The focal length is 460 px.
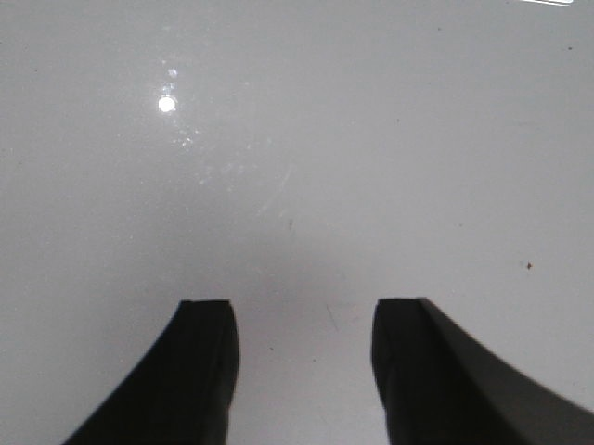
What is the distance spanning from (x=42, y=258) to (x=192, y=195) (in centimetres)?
9.4

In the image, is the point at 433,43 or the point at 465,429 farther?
the point at 433,43

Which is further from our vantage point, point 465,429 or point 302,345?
point 302,345

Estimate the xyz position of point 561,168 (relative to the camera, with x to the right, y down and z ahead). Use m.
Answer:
(0.180, -0.029, 0.310)

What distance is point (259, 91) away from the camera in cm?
31.5

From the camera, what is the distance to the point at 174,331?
0.314 feet

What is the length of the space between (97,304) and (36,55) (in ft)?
0.59

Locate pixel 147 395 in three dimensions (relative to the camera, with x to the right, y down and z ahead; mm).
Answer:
(-25, 31, 78)

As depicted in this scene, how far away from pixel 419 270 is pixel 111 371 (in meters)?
0.19

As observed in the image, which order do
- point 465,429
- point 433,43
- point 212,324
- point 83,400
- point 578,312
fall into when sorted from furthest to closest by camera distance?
1. point 433,43
2. point 578,312
3. point 83,400
4. point 212,324
5. point 465,429

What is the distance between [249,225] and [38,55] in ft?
0.62

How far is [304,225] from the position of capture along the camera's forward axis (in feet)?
0.94

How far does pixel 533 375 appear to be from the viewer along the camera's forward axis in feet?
0.87

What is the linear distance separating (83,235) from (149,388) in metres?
0.22

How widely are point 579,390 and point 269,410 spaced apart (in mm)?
179

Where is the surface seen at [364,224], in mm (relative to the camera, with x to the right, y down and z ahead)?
(45, 8, 289)

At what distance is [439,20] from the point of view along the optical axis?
1.127ft

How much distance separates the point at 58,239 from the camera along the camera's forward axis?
0.28 m

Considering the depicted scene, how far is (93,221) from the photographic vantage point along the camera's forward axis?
28.0cm

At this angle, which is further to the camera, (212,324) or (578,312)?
(578,312)

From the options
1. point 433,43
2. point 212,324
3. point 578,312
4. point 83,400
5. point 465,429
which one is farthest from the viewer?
point 433,43

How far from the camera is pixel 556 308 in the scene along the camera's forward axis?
0.28m

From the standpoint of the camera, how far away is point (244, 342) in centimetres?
26.2
